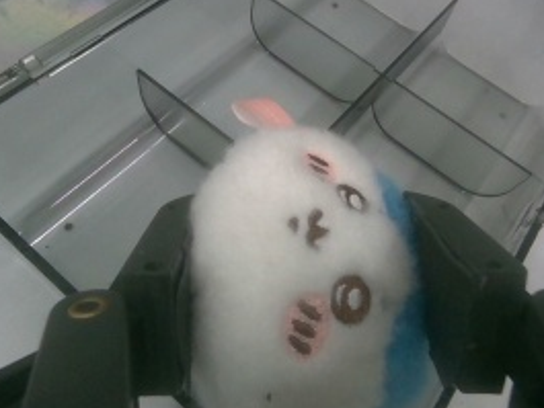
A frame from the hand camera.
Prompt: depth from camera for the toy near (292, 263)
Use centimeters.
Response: I'd say 6.6 centimeters.

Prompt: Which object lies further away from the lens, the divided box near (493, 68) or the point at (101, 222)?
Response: The divided box near (493, 68) sits farther back.

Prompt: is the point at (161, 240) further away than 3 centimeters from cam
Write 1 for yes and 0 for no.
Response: 1

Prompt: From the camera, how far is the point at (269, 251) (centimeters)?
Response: Estimated at 6.6 centimeters.

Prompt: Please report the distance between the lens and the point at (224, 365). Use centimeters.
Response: Depth: 6.7 centimeters.

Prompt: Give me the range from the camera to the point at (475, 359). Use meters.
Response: It's 0.067 meters away.

